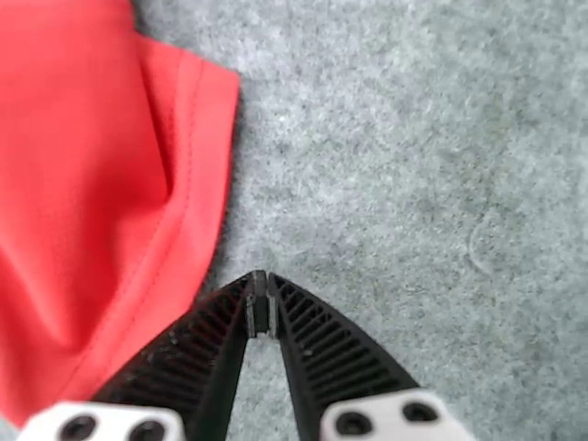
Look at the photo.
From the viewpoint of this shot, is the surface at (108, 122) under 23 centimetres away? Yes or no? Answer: yes
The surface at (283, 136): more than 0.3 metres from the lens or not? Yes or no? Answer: no
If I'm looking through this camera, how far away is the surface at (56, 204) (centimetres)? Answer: approximately 9.5 centimetres
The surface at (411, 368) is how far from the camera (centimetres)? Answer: approximately 14.2 centimetres
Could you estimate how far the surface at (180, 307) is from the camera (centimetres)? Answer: approximately 11.5 centimetres
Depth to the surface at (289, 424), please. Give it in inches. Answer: approximately 5.6 inches
